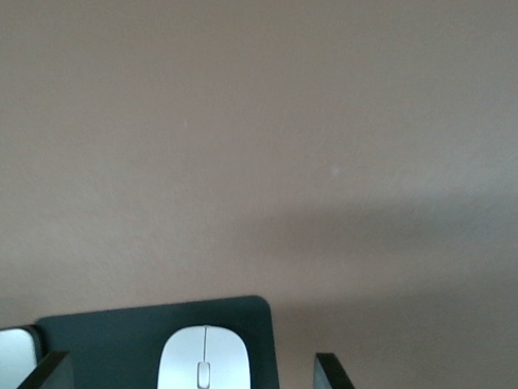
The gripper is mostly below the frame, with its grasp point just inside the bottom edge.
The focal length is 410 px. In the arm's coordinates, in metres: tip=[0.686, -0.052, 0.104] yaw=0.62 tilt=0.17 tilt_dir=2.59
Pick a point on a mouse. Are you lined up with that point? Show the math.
Mouse: at (205, 369)
Where the gripper would land: (213, 329)
Error right in the image ≈ -0.005 m
Error up in the image ≈ -0.025 m
Image right, in the arm's axes = (cos(yaw), sin(yaw)) = (cos(0.62), sin(0.62)) = (0.814, 0.581)
Image up, in the arm's axes = (-sin(yaw), cos(yaw)) = (-0.581, 0.814)
Move = error right · image right + error up · image up = -0.005 · (0.814, 0.581) + (-0.025) · (-0.581, 0.814) = (0.010, -0.023) m
New position = tip + move = (0.686, -0.052) + (0.010, -0.023) = (0.696, -0.075) m
Distance to move = √(0.010² + (-0.023)²) = 0.025 m
Lined up (within 0.02 m)? 0.025 ≥ 0.02, so no
